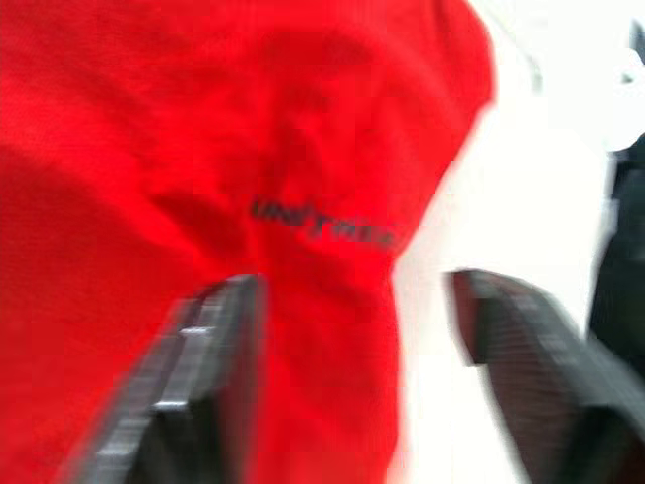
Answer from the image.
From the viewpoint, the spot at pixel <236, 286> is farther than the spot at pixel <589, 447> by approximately 2 cm.
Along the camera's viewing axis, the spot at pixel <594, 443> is 6 cm out.
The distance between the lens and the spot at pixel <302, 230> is 13 cm.
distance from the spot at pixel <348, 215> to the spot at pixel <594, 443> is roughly 9 cm
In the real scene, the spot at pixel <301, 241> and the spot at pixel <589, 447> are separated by 9 cm, point to point.
